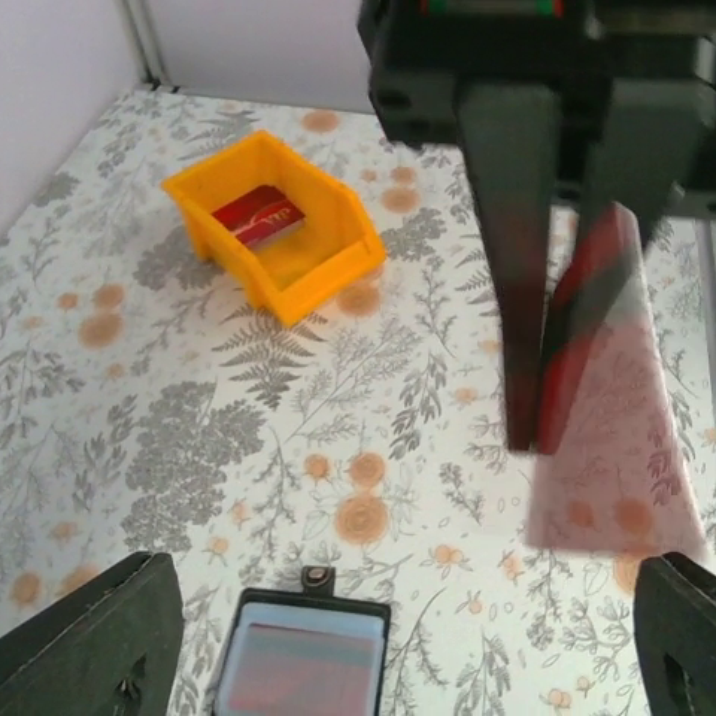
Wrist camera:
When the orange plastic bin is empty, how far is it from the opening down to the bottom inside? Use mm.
75

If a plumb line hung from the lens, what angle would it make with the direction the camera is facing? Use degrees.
36

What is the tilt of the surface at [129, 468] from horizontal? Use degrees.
0

